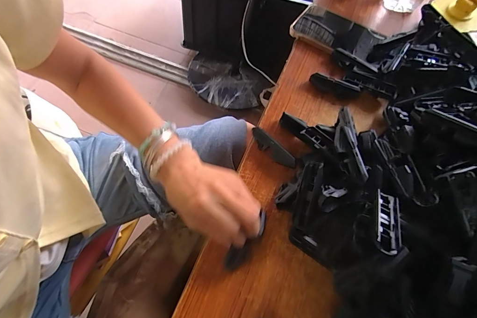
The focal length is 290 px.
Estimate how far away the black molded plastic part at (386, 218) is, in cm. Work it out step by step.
Endpoints: (388, 194), (388, 255)
True size: about 5.8 cm
Size in the image = 255 - 194 = 61 px
Distance from the camera = focal length * true size / size in the image = 290 * 5.8 / 61 = 27.6 cm
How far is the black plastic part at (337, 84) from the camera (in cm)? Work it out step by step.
Endpoints: (309, 78), (359, 95)
True size: about 7.7 cm
Size in the image = sqrt((359 - 309)^2 + (95 - 78)^2) = 53 px
Distance from the camera = focal length * true size / size in the image = 290 * 7.7 / 53 = 42.1 cm
